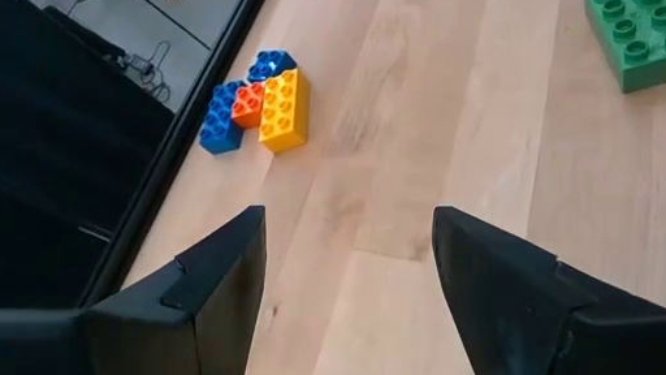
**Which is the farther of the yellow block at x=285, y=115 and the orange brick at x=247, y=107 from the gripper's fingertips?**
The orange brick.

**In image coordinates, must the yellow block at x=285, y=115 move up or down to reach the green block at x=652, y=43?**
Up.

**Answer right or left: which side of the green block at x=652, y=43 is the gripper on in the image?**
Left.

